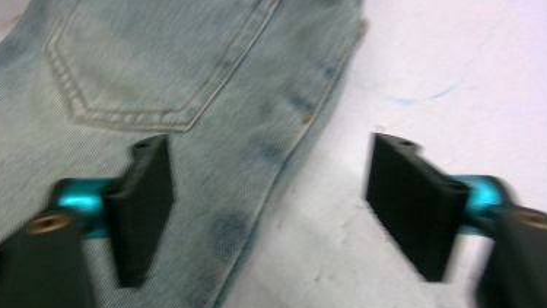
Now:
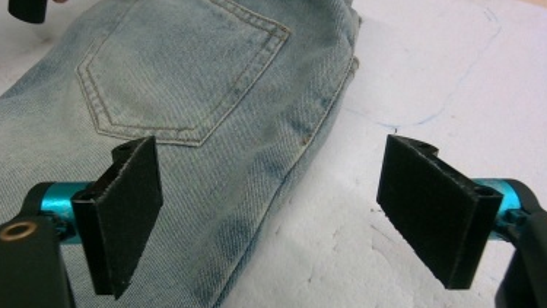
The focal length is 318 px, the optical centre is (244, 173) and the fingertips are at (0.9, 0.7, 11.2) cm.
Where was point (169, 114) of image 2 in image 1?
[151, 95]
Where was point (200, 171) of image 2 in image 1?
[190, 159]
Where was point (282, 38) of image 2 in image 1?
out of view
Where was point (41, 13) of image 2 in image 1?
out of view
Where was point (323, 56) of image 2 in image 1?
[325, 18]
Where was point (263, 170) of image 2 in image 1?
[259, 154]
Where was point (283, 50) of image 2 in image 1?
[278, 12]
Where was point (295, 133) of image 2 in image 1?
[295, 110]
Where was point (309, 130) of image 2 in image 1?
[312, 106]
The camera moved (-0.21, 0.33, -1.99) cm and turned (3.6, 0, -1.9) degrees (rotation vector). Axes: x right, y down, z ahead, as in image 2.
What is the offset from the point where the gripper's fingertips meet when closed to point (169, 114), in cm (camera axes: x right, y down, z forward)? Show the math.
Same point in image 1: (151, 95)
Lens distortion: small
Without the rotation = (151, 95) rotated by (-3.6, 0, 1.9) degrees = (155, 113)
Disparity in x = 155 - 169 = -14 px
Pixels from centre = 155 - 244 = -89 px
Depth = (focal length × move right - pixels from centre × move ahead) / disparity = (318 × (-0.21) - (-89) × (-1.99)) / (-14) = (-66.78 - 177.11) / (-14) = -243.89 / (-14) = 17.4 cm
Right of the camera = (x - centre x) × depth / focal length = (169 - 244) × 17.4 / 318 = -4.1 cm
Down from the camera = (y - centre y) × depth / focal length = (114 - 173) × 17.4 / 318 = -3.2 cm
From the fingertips = (right, down, depth) - fingertips = (-4.1, -3.2, 17.4) - (0.9, 0.7, 11.2) = (-5.0, -3.9, 6.2) cm
Would the fingertips close on that exact spot? no
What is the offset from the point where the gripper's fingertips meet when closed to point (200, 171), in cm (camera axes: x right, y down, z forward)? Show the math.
Same point in image 1: (190, 159)
Lens distortion: small
Without the rotation = (190, 159) rotated by (-3.6, 0, 1.9) degrees = (190, 177)
Disparity in x = 190 - 200 = -10 px
Pixels from centre = 190 - 244 = -54 px
Depth = (focal length × move right - pixels from centre × move ahead) / disparity = (318 × (-0.21) - (-54) × (-1.99)) / (-10) = (-66.78 - 107.46) / (-10) = -174.24 / (-10) = 17.4 cm
Right of the camera = (x - centre x) × depth / focal length = (200 - 244) × 17.4 / 318 = -2.4 cm
Down from the camera = (y - centre y) × depth / focal length = (171 - 173) × 17.4 / 318 = -0.1 cm
From the fingertips = (right, down, depth) - fingertips = (-2.4, -0.1, 17.4) - (0.9, 0.7, 11.2) = (-3.3, -0.8, 6.2) cm
Would the fingertips close on that exact spot? no
